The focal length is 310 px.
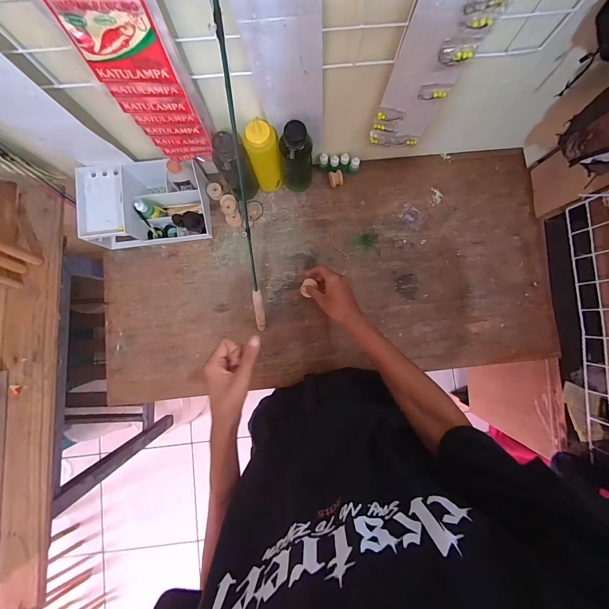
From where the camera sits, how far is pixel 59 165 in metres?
0.639

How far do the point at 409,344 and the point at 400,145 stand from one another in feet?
1.368

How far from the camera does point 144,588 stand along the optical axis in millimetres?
1391

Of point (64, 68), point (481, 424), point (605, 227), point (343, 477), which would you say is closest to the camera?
point (343, 477)

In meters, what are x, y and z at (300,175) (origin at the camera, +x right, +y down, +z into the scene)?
(-0.008, -0.270, 0.630)

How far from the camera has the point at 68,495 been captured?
70.3 centimetres

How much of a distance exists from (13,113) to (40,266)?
0.355 m

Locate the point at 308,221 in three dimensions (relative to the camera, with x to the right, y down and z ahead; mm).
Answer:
(11, -194, 704)

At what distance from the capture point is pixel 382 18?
0.356 metres

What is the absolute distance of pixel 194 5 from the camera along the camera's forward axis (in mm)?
341

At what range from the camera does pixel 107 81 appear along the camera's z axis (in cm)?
39.1

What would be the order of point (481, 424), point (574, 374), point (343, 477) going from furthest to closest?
1. point (481, 424)
2. point (574, 374)
3. point (343, 477)

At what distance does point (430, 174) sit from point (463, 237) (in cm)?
16.8

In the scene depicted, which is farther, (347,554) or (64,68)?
(64,68)

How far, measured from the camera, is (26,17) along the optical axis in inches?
14.04

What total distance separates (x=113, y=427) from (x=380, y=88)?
1.515 metres

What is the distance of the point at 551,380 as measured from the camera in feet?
2.537

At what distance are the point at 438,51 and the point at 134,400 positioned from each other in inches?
32.19

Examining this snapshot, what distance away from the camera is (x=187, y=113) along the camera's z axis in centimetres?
45.9

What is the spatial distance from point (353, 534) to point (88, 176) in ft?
2.416

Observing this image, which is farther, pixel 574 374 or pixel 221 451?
pixel 574 374

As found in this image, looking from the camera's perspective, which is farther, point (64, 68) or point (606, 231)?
point (606, 231)

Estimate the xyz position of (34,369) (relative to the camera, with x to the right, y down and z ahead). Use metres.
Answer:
(-0.505, 0.119, 0.606)
